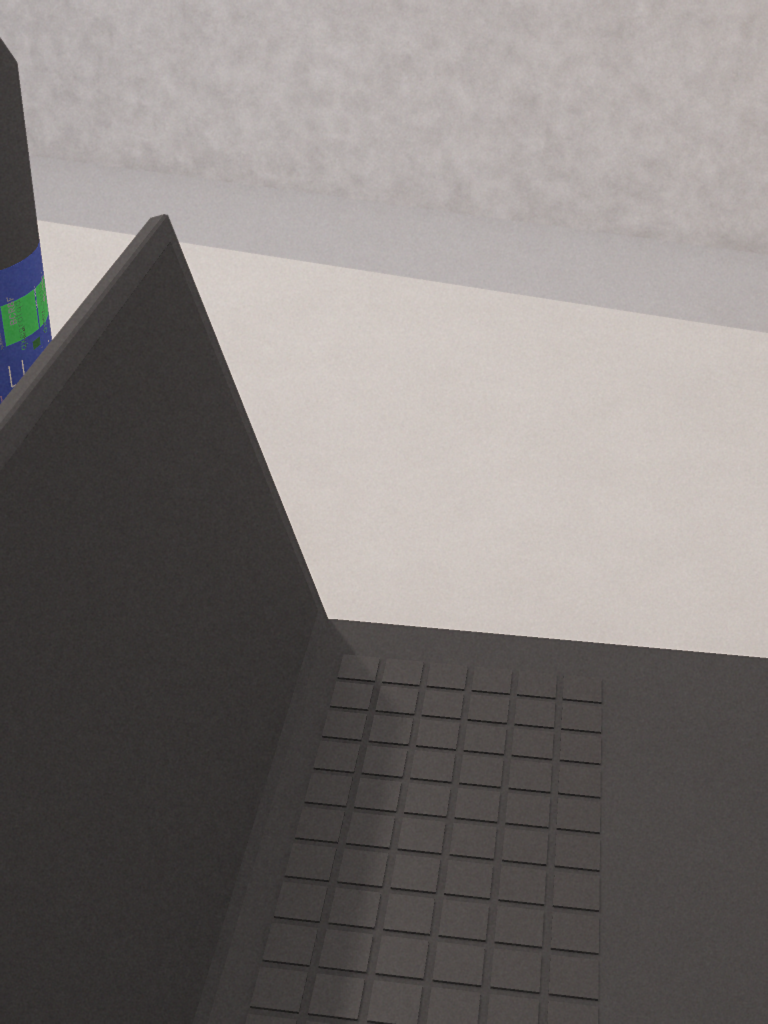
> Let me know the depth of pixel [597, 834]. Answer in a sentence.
It's 522 millimetres away.
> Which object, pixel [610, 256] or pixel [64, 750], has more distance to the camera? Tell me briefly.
Looks like pixel [610, 256].
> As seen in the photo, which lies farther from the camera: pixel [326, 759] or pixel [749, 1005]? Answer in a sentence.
Pixel [326, 759] is further.
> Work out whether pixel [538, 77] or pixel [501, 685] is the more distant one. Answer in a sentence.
Pixel [538, 77] lies farther out.
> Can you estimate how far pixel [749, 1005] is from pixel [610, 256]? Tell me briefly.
Straight line: 3289 millimetres.
